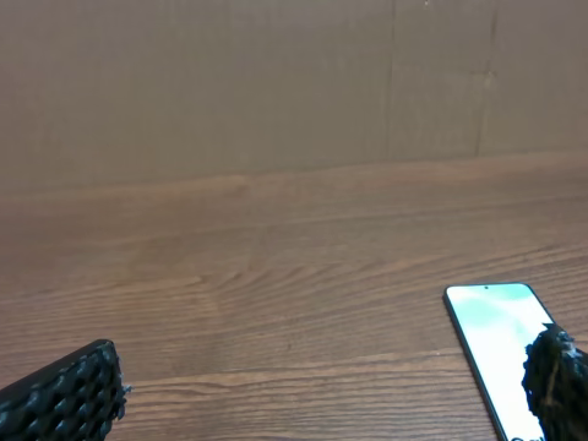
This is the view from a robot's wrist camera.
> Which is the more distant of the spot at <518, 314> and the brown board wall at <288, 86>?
the brown board wall at <288, 86>
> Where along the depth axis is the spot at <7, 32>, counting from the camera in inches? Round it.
roughly 21 inches
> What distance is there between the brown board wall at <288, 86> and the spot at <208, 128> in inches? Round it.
roughly 5 inches
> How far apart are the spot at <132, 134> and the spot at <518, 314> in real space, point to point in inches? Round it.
roughly 21 inches
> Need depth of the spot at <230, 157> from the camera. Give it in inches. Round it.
roughly 24 inches
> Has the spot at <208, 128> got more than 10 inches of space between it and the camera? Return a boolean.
true
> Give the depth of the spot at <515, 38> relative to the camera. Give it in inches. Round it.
roughly 21 inches
